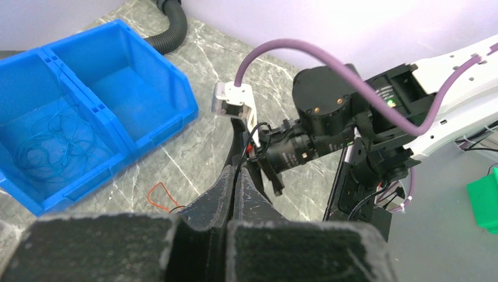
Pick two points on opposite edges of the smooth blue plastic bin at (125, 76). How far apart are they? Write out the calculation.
True size ≈ 25.2 cm
Opposite edges: (87, 31), (175, 133)
Apparent size = √((175 − 87)² + (133 − 31)²) = 135 px
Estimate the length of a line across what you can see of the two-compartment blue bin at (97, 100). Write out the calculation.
True size ≈ 25.2 cm
Opposite edges: (35, 49), (120, 170)
Apparent size = √((120 − 35)² + (170 − 49)²) = 148 px
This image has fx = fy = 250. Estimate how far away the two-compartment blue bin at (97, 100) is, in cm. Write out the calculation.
Distance from the camera = focal length × true size ÷ apparent size = 250 × 25.2 ÷ 148 = 42.6 cm
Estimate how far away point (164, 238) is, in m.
0.033
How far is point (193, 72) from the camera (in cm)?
62.4
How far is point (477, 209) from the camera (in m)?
0.560
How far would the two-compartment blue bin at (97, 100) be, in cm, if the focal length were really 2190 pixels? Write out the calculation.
Distance from the camera = focal length × true size ÷ apparent size = 2190 × 25.2 ÷ 148 = 372.9 cm
